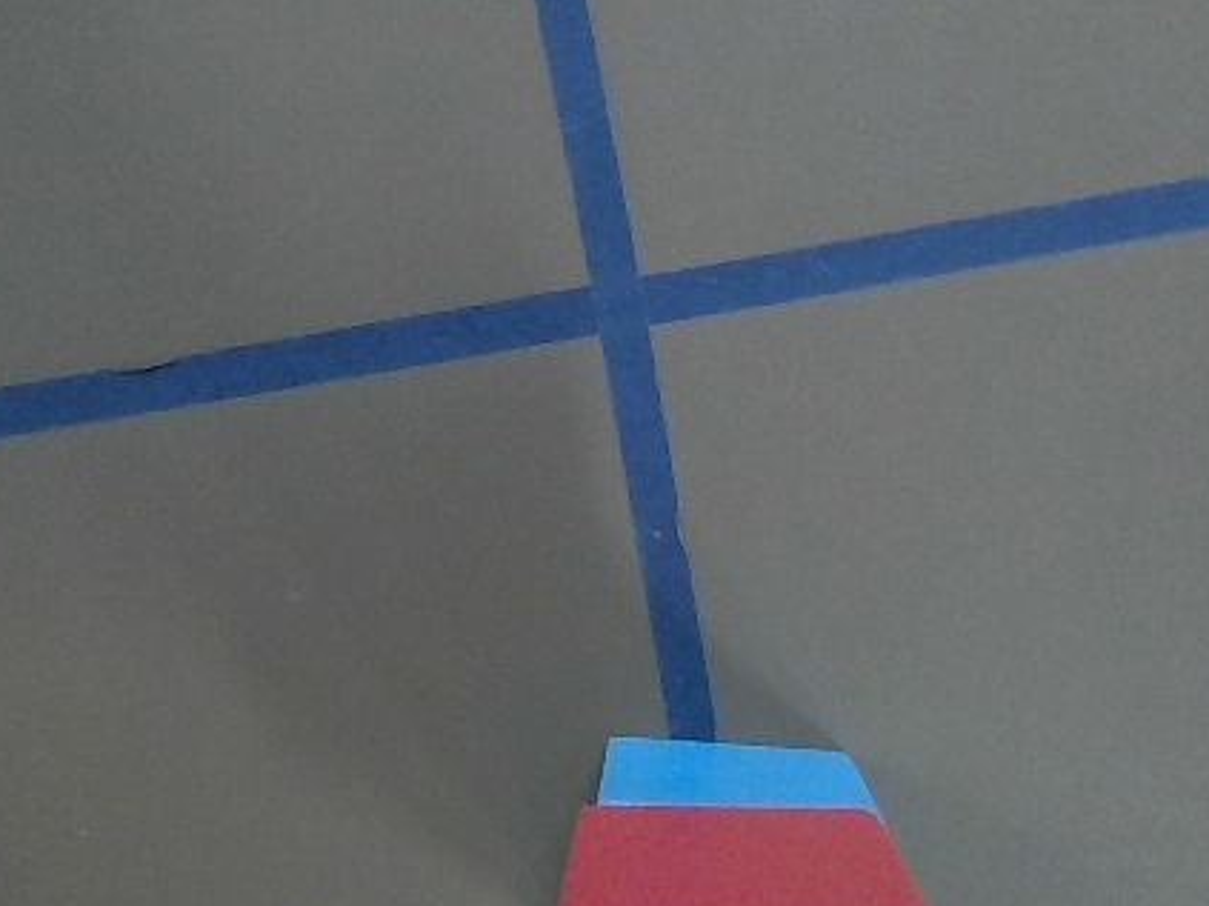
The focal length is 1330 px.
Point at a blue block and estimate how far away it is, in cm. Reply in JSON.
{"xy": [647, 767], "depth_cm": 25.6}
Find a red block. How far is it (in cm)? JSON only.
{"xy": [658, 878], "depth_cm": 19.5}
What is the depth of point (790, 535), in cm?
27.3
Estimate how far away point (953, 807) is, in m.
0.279
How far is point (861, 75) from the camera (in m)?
0.264
